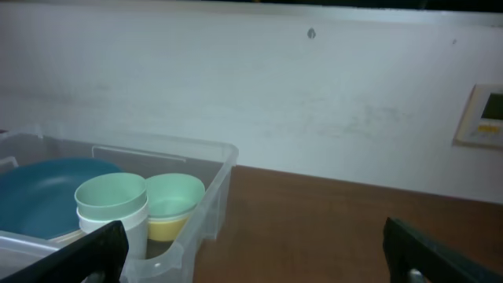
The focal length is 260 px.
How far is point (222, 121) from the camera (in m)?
0.650
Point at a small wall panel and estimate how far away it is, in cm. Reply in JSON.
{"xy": [486, 114], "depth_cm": 52.0}
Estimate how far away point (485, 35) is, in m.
0.485
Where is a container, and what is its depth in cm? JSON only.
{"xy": [224, 170], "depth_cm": 36.1}
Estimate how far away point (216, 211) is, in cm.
39.5
